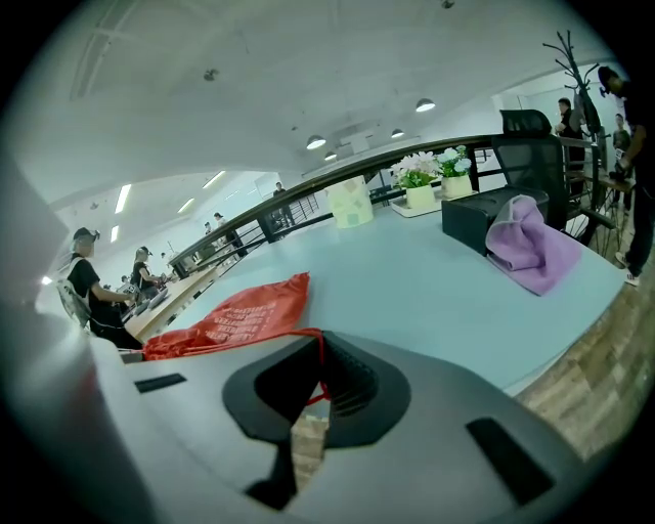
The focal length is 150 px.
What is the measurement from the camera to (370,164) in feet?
2.37

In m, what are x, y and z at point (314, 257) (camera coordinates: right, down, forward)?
(-0.037, 0.003, 0.475)

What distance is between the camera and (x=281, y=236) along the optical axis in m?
1.05

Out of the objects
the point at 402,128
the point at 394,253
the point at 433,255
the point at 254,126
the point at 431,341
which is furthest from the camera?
the point at 402,128

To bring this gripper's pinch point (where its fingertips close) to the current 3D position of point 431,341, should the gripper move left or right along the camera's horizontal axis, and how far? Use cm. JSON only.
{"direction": "right", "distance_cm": 12.4}

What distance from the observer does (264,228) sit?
40.11 inches

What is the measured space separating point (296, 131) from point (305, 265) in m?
4.89

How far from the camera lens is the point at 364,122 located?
432.7 cm

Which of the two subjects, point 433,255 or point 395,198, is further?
point 395,198

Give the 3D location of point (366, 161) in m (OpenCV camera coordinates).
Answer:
(0.214, -0.508, 0.730)

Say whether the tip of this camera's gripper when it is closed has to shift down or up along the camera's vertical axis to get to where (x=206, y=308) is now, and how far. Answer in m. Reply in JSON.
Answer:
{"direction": "down", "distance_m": 0.121}

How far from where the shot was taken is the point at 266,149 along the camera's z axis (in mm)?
3468

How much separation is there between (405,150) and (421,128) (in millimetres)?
6140

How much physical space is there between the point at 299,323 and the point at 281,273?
0.807 ft

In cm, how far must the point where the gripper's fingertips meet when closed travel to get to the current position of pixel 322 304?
16.4

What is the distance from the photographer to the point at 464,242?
0.25 m

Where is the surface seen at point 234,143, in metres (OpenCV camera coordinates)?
(-1.871, -2.299, 2.444)

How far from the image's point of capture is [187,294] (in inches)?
32.59

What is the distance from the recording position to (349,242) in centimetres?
48.5

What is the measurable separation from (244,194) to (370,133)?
5118 mm

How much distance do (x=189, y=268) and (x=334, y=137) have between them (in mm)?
5924

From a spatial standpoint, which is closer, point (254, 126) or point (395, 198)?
point (395, 198)

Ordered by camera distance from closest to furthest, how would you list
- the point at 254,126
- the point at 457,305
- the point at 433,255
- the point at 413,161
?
the point at 457,305 < the point at 433,255 < the point at 413,161 < the point at 254,126

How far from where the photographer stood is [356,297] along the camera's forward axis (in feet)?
0.83

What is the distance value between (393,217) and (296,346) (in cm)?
57.4

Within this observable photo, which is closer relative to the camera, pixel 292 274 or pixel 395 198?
pixel 292 274

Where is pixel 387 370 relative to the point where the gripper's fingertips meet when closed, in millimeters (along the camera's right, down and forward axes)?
(35, -1, -49)
